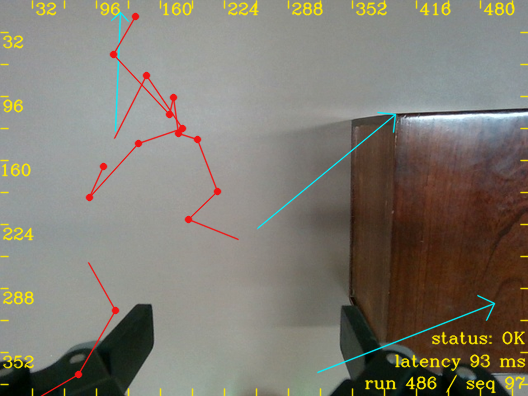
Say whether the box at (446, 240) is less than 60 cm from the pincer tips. Yes.
